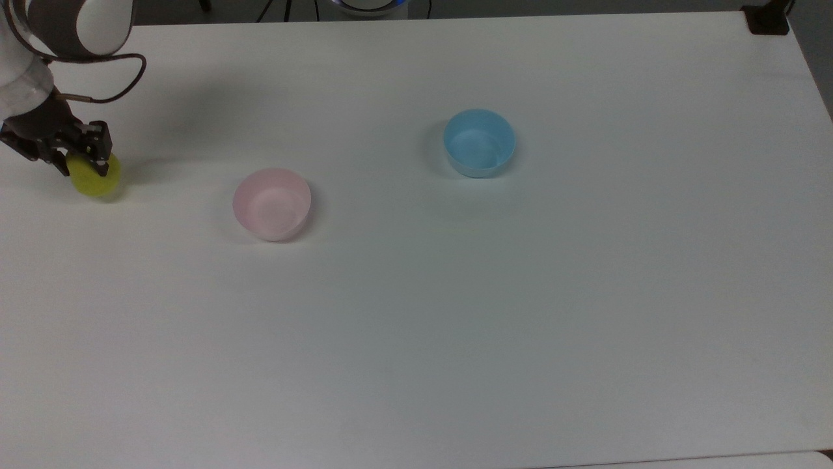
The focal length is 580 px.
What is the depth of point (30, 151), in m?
0.81
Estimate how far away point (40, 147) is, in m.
0.79
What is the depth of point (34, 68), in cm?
67.5
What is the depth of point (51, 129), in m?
0.74
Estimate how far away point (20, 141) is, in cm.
79.6
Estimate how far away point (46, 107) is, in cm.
71.6
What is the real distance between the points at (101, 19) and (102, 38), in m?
0.02
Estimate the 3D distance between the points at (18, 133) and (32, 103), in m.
0.07
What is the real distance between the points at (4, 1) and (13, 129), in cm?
17.4
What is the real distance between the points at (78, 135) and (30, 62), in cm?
12.8
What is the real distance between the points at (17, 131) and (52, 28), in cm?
20.6
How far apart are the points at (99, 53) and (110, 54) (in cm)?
1.4
